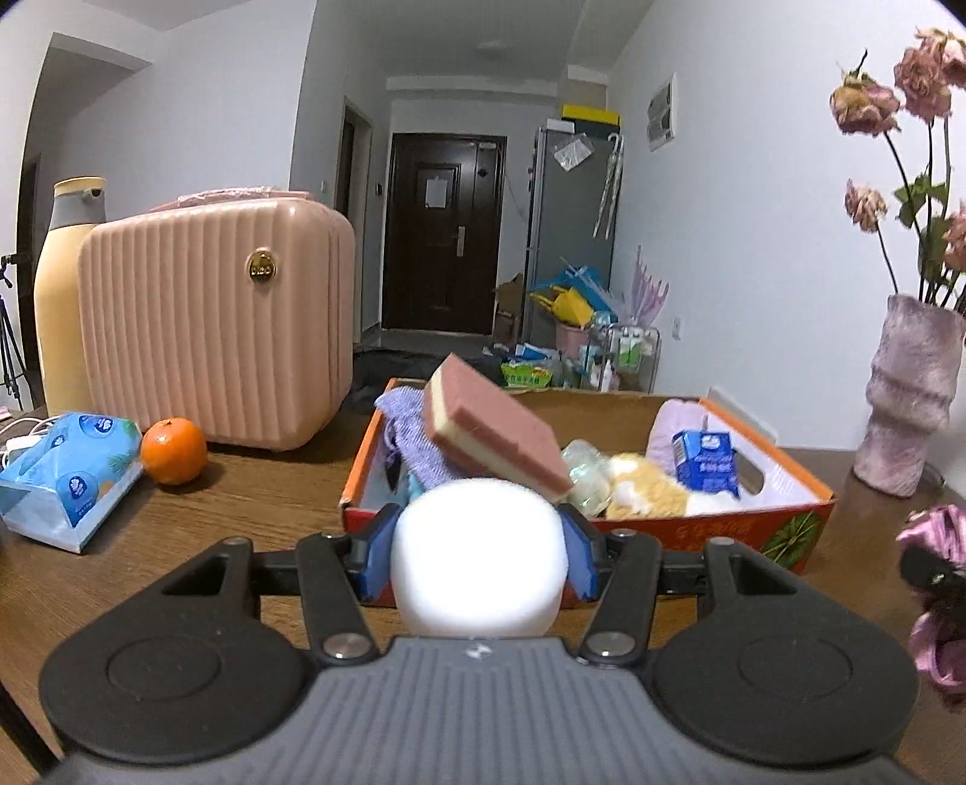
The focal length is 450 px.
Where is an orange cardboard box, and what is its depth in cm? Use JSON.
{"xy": [713, 526], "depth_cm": 23.6}
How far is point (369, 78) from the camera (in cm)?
317.0
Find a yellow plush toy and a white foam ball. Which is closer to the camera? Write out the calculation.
Yellow plush toy: at (646, 483), depth ≈ 29.0 cm
White foam ball: at (480, 556), depth ≈ 11.4 cm
Depths: 11.4 < 29.0
Closer to the camera: white foam ball
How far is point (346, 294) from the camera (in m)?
0.45
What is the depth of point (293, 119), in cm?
212.1
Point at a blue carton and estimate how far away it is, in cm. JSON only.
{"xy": [707, 462], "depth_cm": 35.0}
